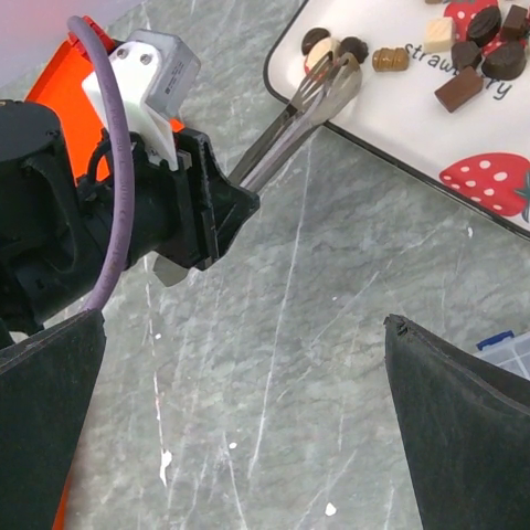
Would the brown bar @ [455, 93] have to shift to the right or to the left to be centred horizontally in the shot?
(A) left
(B) right
Answer: (A)
In the frame, are the jaws right or left of the white strawberry-print tray @ [495, 154]?
(A) left
(B) right
Answer: (A)
Looking at this image, if the gripper moves 400 millimetres forward, will the fingertips stop short of the white strawberry-print tray @ [495, 154]?
(A) No
(B) Yes
Answer: (A)
